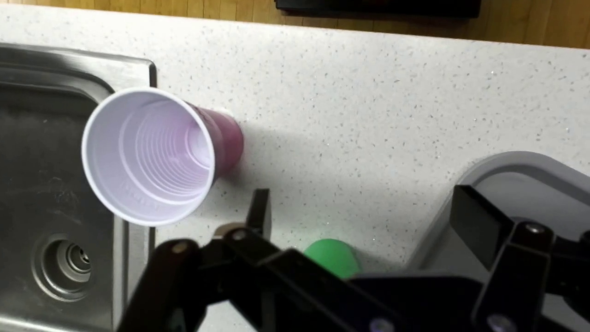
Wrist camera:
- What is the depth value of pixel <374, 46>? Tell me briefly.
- 30.1 centimeters, roughly.
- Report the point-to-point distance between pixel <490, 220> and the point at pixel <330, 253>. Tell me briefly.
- Somewhere around 18.2 centimeters.
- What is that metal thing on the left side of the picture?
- A sink
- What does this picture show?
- It shows a black gripper over a speckled white counter with a pinkish-purple cup, a green object, a grey tray and a metal sink.
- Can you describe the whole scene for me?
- A speckled white countertop is seen from above, with a metal sink on the left and a grey tray on the right. A pink and lavender cup is near the sink, and a green rounded object is partly hidden behind the black gripper at the bottom. A strip of wooden floor shows along the top.
